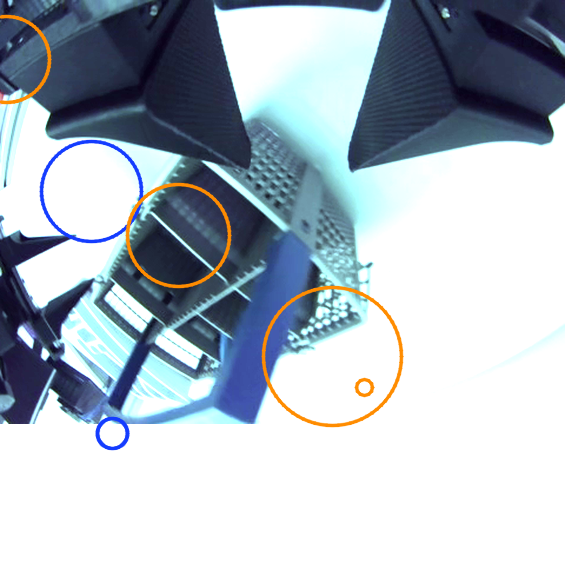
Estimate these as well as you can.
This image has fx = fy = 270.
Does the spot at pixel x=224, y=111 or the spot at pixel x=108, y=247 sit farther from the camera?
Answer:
The spot at pixel x=108, y=247
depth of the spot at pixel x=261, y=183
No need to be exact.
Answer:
15cm
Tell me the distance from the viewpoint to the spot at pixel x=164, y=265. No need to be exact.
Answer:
26cm
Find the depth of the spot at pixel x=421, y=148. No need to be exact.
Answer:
7cm
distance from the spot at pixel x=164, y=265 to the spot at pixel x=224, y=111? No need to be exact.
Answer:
22cm
